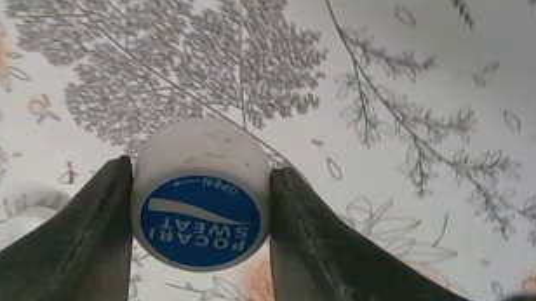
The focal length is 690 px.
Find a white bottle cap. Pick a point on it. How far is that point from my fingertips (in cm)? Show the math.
Where the fingertips would meet: pixel (202, 179), depth: about 14.9 cm
White bottle cap: pixel (201, 173), depth: about 13.4 cm
Ahead = object depth - fingertip depth = 13.4 - 14.9 = -1.5 cm
Right of the fingertips: about 0.0 cm
Down from the fingertips: about -0.3 cm
Distance = sqrt(ahead^2 + right^2 + down^2) = sqrt((-1.5)^2 + 0.0^2 + (-0.3)^2) = 1.5 cm
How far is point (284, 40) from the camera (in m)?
0.242
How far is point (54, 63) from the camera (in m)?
0.257
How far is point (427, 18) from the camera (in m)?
0.233
